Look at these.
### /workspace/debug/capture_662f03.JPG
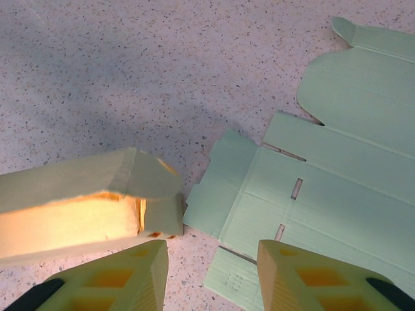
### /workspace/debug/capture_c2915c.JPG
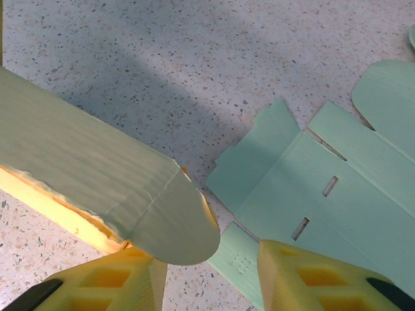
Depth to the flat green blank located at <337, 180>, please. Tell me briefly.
Somewhere near 21.2 cm.
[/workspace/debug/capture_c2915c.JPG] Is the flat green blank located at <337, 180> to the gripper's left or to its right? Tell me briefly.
Right for the flat green blank located at <337, 180>.
